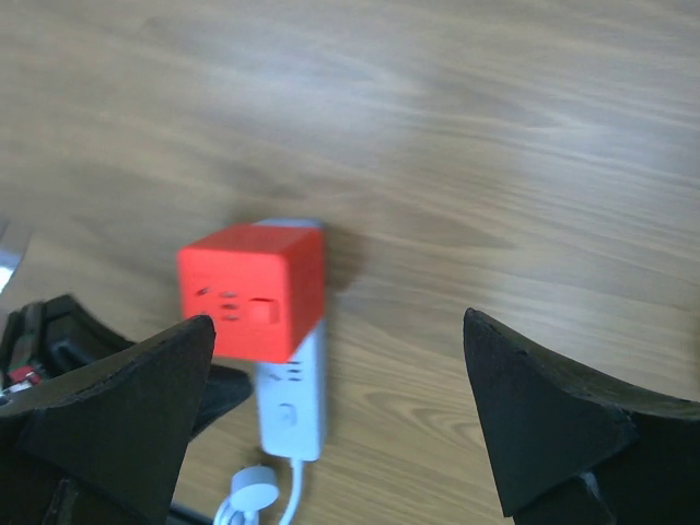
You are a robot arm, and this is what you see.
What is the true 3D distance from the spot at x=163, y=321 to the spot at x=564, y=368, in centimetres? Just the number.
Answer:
31
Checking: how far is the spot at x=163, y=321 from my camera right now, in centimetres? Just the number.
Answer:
33
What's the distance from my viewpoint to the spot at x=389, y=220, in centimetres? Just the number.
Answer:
27
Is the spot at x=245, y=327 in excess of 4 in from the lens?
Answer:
yes
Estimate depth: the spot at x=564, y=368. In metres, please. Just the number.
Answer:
0.09
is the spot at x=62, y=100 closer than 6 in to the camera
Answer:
no
